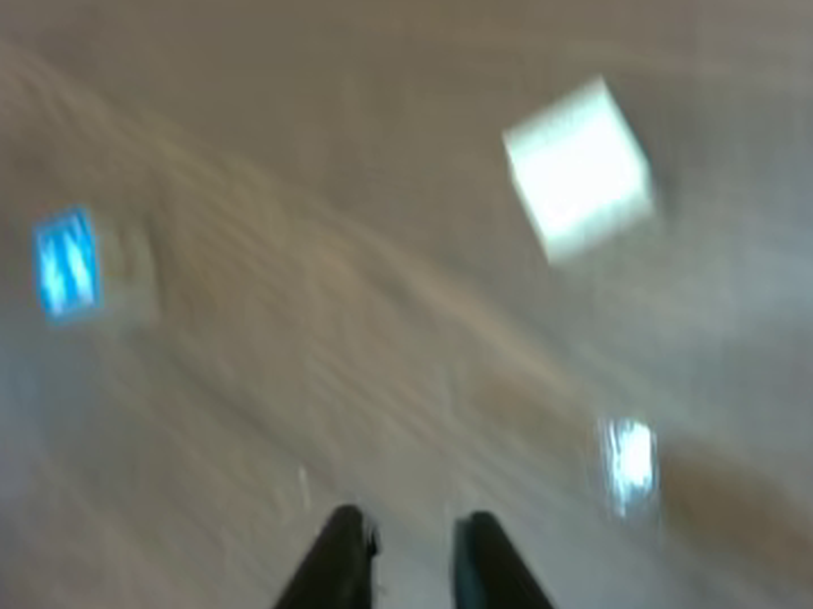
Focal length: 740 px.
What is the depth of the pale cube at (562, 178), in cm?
18.8
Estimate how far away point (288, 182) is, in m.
0.273
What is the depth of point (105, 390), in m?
0.297
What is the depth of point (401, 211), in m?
0.250
